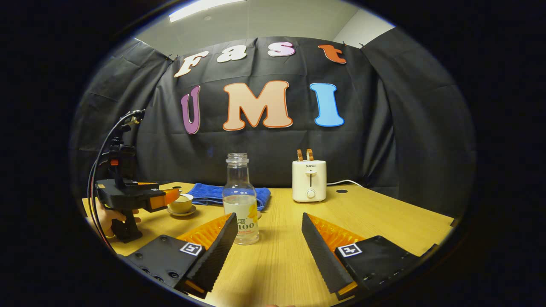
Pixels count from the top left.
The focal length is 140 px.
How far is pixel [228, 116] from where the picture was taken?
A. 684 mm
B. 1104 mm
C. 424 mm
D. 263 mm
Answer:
A.
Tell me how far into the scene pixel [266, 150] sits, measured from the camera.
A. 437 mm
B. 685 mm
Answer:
B.
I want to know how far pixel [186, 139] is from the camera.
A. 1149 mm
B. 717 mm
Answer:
B.
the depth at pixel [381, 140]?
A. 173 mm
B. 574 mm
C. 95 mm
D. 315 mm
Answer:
B.
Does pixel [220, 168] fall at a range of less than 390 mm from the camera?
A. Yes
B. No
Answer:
B.
